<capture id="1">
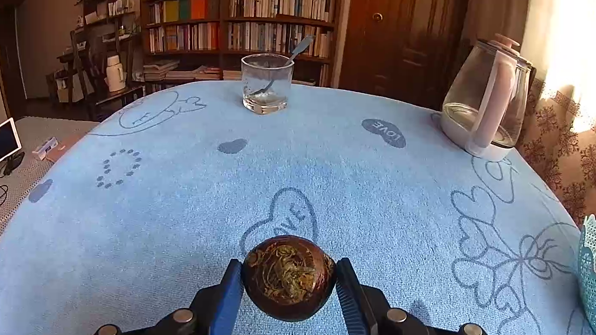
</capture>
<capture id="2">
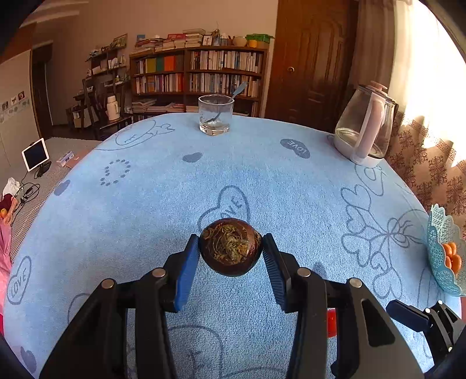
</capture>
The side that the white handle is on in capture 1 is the right.
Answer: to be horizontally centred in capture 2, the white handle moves left.
